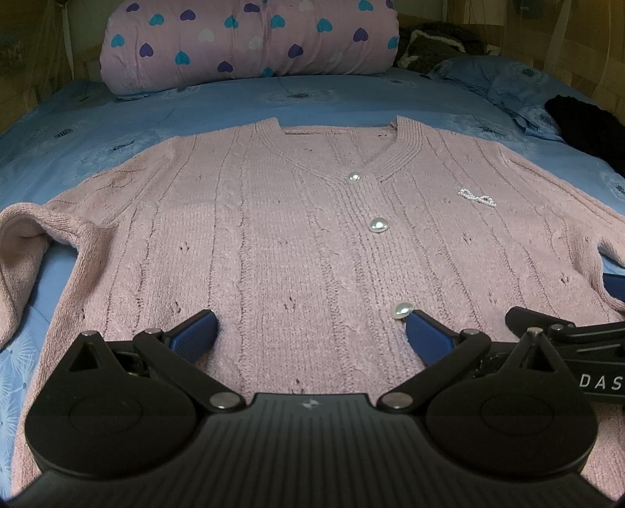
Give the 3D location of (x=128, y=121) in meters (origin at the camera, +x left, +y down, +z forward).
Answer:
(0.378, -0.255, 0.474)

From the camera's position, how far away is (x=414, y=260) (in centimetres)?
18.2

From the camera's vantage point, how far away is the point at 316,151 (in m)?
0.306

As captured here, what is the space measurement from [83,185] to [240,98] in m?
0.399

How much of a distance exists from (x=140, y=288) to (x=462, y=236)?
22.8cm

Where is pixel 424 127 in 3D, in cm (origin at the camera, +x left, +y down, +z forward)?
(-14.7, -15.6, 34.5)

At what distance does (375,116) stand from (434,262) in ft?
1.020

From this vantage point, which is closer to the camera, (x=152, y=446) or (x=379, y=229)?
(x=152, y=446)

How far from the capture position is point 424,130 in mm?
342

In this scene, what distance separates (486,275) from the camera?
170 mm

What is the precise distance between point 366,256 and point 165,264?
0.437 feet

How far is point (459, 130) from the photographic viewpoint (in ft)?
1.295

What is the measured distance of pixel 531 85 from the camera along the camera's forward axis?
1.875 feet

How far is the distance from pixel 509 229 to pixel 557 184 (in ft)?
0.554

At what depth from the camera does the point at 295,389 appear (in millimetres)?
120

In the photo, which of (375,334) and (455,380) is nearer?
(455,380)

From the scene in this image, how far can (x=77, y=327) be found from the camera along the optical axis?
0.131 m

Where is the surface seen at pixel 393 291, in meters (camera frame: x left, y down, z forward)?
(-0.047, 0.026, 0.164)

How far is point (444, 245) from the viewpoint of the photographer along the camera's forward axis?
193 millimetres

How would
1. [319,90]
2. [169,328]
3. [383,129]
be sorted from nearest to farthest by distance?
[169,328] < [383,129] < [319,90]

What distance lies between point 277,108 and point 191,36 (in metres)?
0.429

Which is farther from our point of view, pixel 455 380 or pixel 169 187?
pixel 169 187

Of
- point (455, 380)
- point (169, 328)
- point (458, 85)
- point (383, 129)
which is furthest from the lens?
point (458, 85)
